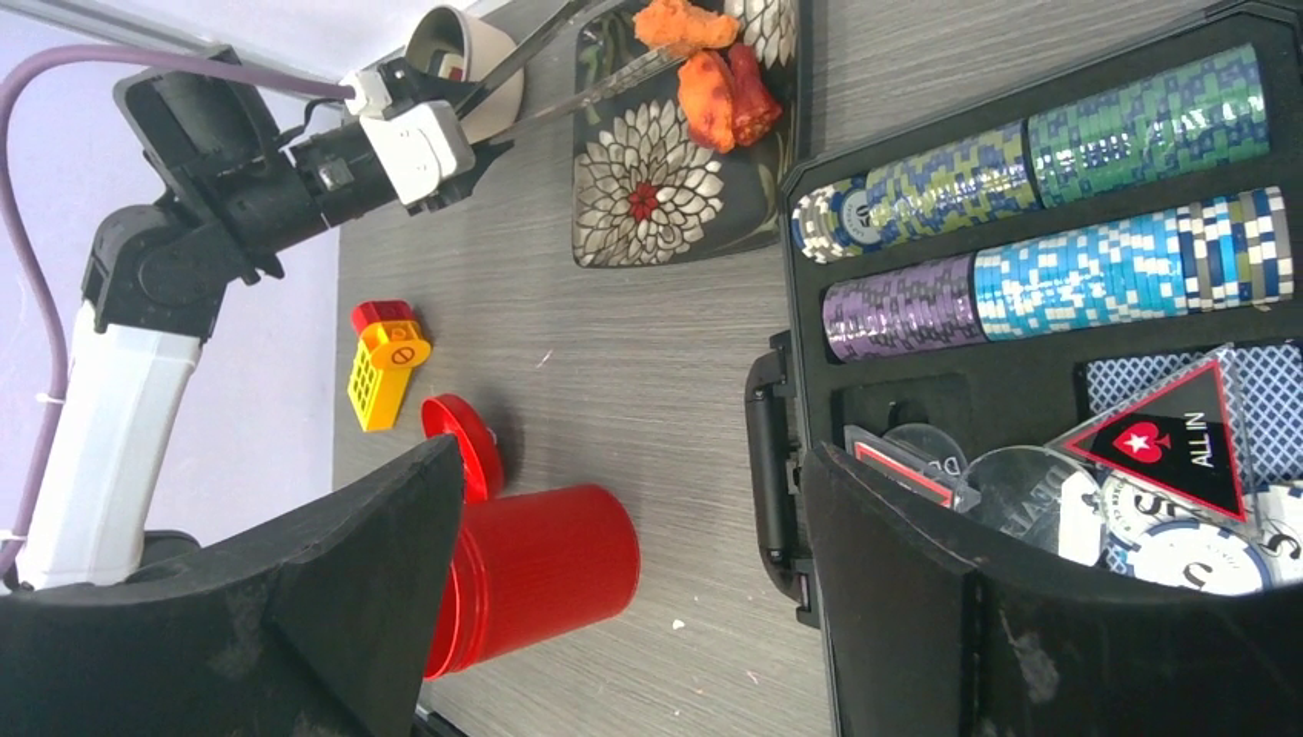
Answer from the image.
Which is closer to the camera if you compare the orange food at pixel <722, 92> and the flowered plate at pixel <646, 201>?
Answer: The orange food is nearer.
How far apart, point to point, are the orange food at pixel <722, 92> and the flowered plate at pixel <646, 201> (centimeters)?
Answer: 9.6 cm or so.
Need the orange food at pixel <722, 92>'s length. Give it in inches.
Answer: I'd guess 2.4 in.
